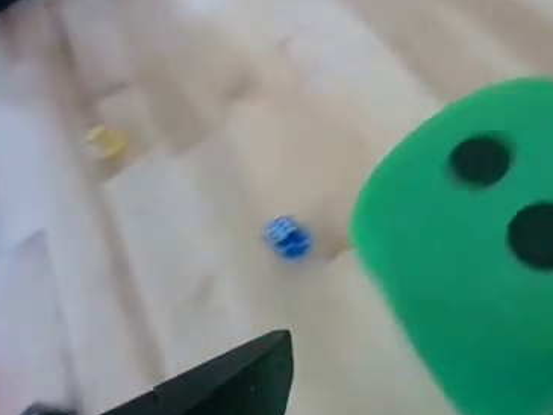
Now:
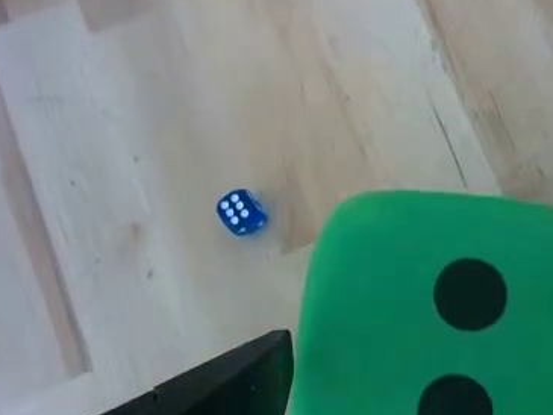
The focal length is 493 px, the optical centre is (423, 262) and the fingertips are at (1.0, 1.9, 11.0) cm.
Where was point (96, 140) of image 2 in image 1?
[177, 224]
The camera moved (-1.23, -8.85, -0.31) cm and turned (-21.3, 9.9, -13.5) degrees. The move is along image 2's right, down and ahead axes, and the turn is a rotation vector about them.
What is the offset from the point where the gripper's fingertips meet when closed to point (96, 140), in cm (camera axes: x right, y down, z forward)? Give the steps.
In image 1: (177, 224)
Lens distortion: small
Without the rotation = (177, 224) rotated by (21.3, -9.9, 13.5) degrees = (59, -80)
Disparity in y = -80 - 140 = -220 px
Pixels from centre = -80 - 262 = -342 px
Depth = (focal length × move down - pixels from centre × move ahead) / disparity = (493 × (-8.85) - (-342) × (-0.31)) / (-220) = (-4363.05 - 106.02) / (-220) = -4469.07 / (-220) = 20.3 cm
Right of the camera ≈ -13.7 cm
Down from the camera ≈ -5.1 cm
Offset = (right, down, depth) - fingertips = (-13.7, -5.1, 20.3) - (1.0, 1.9, 11.0) = (-14.7, -7.0, 9.3) cm
If I closed now, would that point be between the fingertips? no
